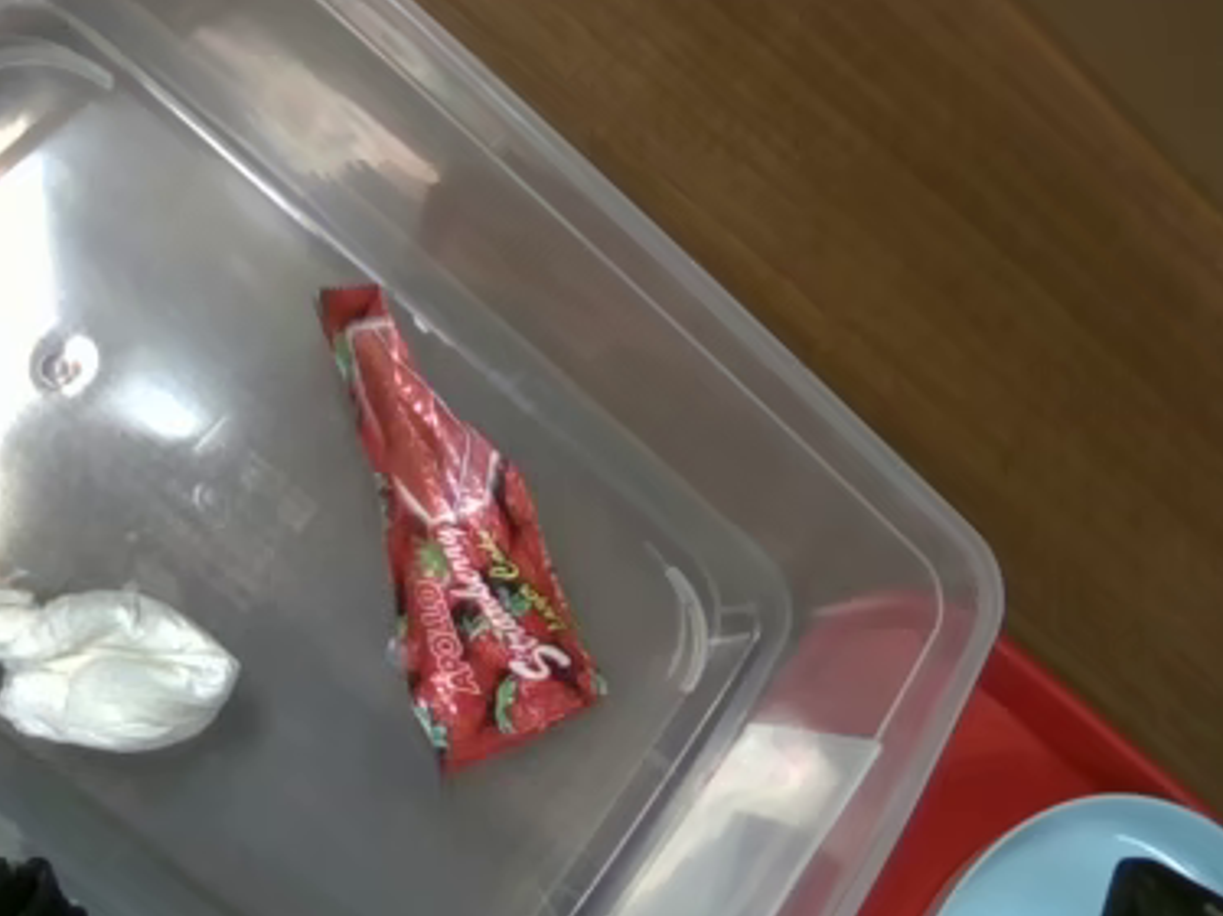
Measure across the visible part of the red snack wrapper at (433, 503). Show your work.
Actual span ≈ 13.5 cm
Edge pixels: (351, 288), (524, 738)
Apparent span = √((524 − 351)² + (738 − 288)²) = 482 px
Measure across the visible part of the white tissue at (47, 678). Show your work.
Actual span ≈ 3.2 cm
Edge pixels: (44, 736), (52, 600)
Apparent span = √((52 − 44)² + (736 − 600)²) = 136 px
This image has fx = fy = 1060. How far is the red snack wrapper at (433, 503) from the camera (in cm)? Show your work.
Distance = focal length × actual span ÷ apparent span = 1060 × 13.5 ÷ 482 = 29.7 cm
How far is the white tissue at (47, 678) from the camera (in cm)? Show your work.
Distance = focal length × actual span ÷ apparent span = 1060 × 3.2 ÷ 136 = 24.9 cm
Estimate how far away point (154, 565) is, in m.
0.28
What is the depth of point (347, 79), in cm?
25.4
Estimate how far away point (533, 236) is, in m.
0.26
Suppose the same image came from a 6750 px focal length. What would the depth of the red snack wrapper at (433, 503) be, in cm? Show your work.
Distance = focal length × actual span ÷ apparent span = 6750 × 13.5 ÷ 482 = 189.1 cm
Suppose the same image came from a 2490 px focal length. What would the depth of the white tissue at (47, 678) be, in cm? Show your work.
Distance = focal length × actual span ÷ apparent span = 2490 × 3.2 ÷ 136 = 58.6 cm
